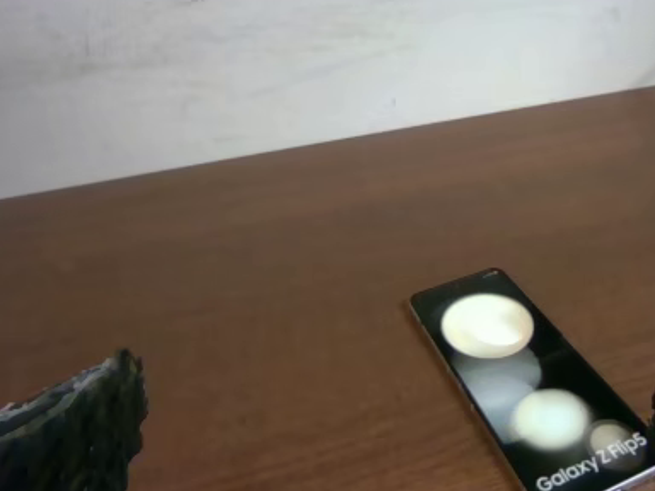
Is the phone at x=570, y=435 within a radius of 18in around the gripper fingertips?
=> Yes.
